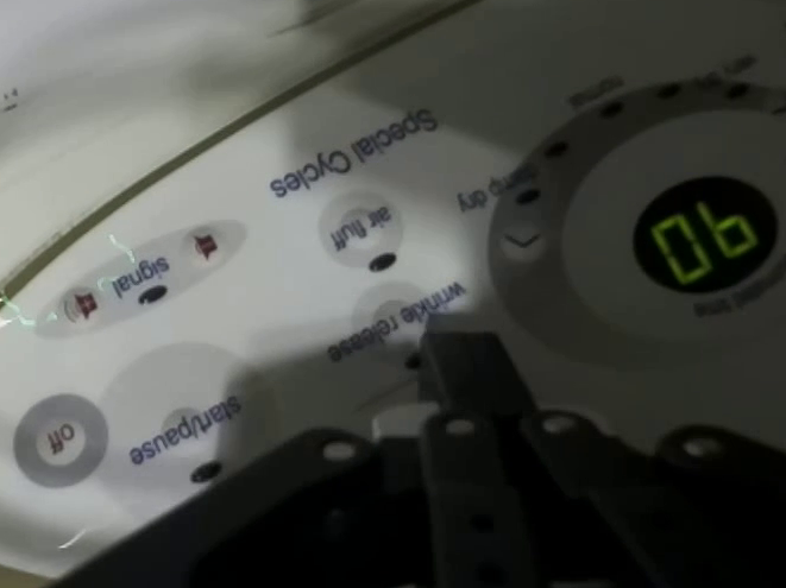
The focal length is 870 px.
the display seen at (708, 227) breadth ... 3.1 cm.
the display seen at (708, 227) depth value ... 19.5 cm.
